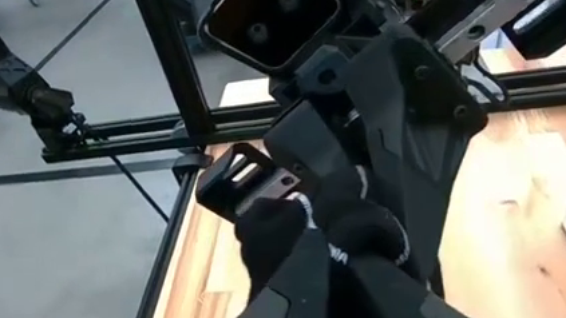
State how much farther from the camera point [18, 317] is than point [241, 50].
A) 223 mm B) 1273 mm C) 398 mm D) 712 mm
B) 1273 mm
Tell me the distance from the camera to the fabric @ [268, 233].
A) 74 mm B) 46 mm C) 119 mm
C) 119 mm
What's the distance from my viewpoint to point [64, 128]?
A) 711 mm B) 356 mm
A) 711 mm
